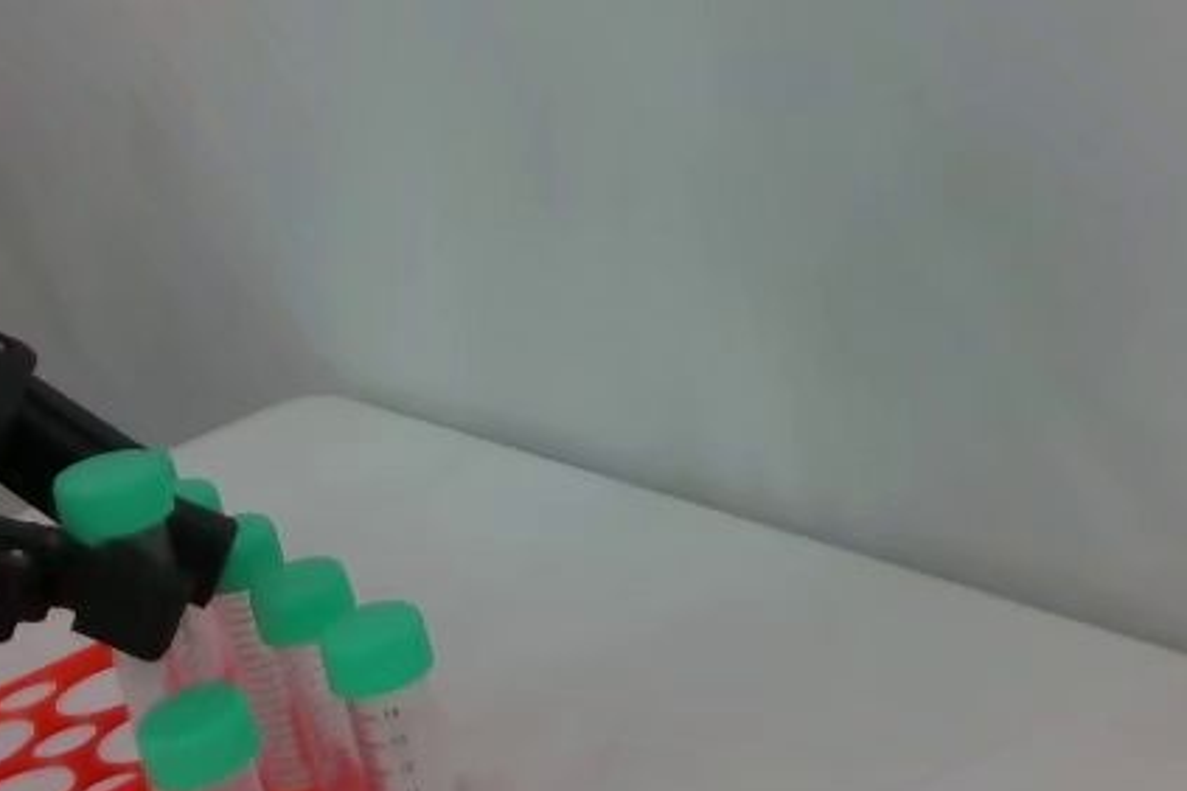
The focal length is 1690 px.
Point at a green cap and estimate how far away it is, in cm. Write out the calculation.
Pixel: (197, 736)
Edges: (182, 691), (213, 784)
Size in pixels = √((213 − 182)² + (784 − 691)²) = 98 px
Real size ≈ 1.9 cm
Depth = focal length × real size ÷ size in pixels = 1690 × 1.9 ÷ 98 = 32.8 cm
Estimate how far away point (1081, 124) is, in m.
0.463
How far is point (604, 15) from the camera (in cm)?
57.8
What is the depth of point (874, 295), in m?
0.537
